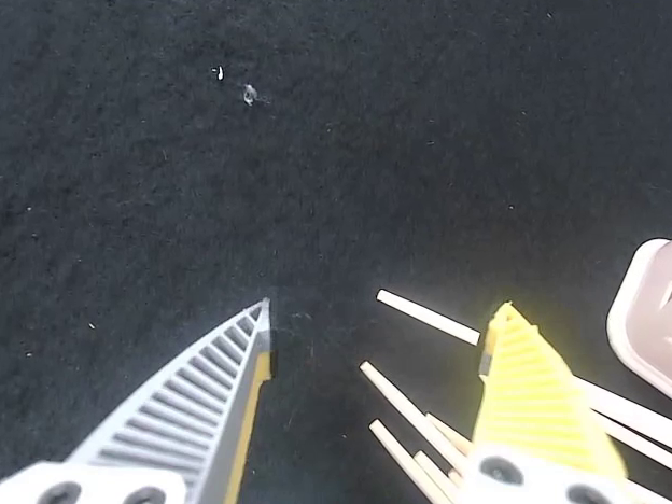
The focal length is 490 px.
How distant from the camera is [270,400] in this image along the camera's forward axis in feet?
0.612

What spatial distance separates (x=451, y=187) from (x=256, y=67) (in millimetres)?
108

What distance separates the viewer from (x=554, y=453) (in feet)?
0.288

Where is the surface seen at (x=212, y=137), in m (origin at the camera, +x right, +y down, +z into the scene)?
(-0.054, -0.051, 0.215)

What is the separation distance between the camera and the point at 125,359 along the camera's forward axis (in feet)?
0.594

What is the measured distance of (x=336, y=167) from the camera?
223 mm

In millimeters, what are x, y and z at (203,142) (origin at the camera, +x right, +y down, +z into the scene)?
(-58, -48, 213)

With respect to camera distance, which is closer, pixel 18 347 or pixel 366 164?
pixel 18 347

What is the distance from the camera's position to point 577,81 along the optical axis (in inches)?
10.65

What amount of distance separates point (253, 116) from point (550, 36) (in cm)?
17.8

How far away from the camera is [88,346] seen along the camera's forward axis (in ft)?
0.591

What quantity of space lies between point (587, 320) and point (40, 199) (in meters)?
0.239

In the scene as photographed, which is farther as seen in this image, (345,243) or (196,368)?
(345,243)

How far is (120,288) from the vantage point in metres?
0.188

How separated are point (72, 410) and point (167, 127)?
0.388 ft

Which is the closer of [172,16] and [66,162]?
[66,162]

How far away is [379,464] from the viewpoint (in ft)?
0.613
